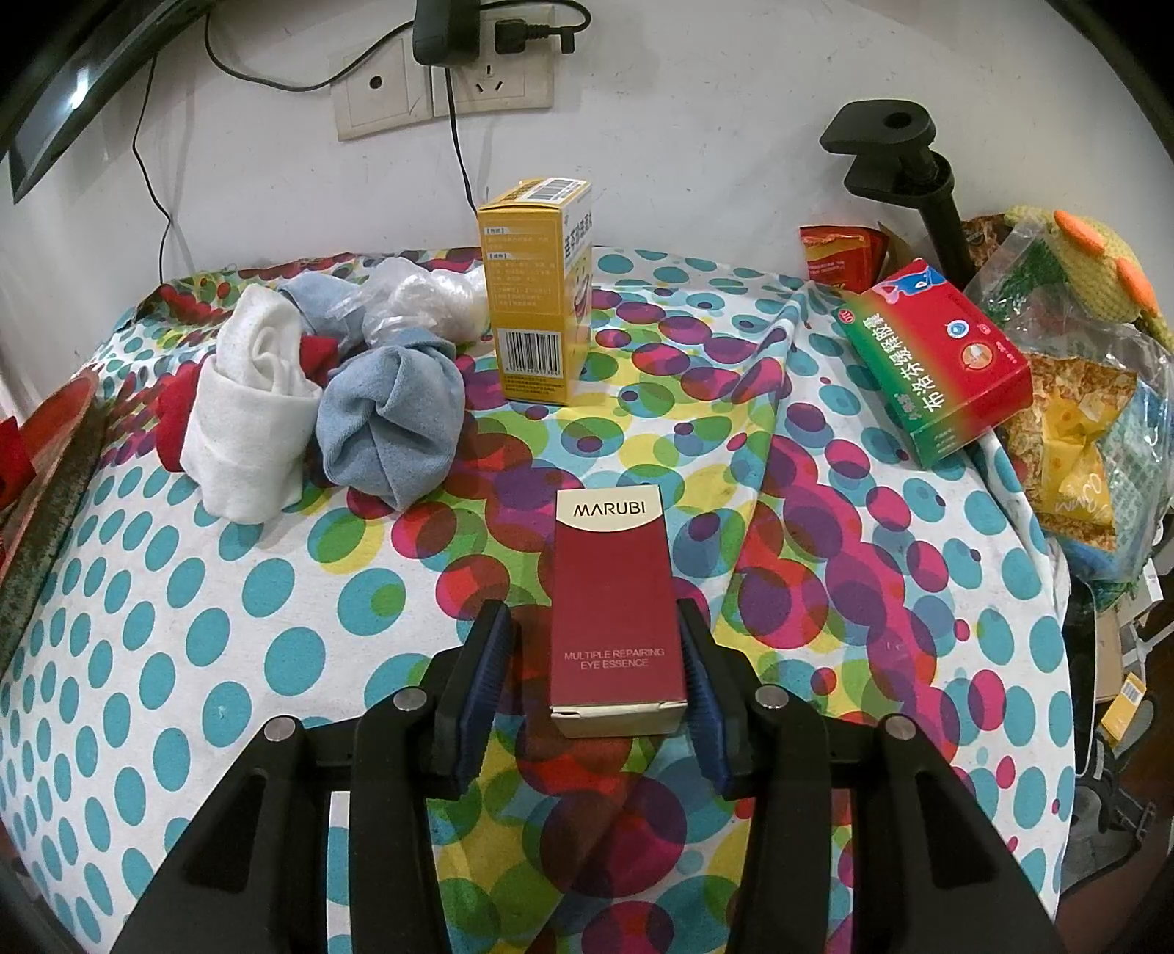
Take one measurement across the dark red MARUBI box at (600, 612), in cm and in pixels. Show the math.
Physical size ≈ 2.8 cm
Opposite edges: (551, 616), (676, 607)
Size in the image = sqrt((676 - 551)^2 + (616 - 607)^2) = 125 px
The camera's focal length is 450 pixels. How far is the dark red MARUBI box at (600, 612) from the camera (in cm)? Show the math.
Distance = focal length * physical size / size in the image = 450 * 2.8 / 125 = 10.1 cm
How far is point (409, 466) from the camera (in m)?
0.14
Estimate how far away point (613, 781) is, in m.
0.10
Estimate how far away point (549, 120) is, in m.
0.23
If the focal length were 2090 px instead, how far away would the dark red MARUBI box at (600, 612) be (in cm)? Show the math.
Distance = focal length * physical size / size in the image = 2090 * 2.8 / 125 = 46.8 cm
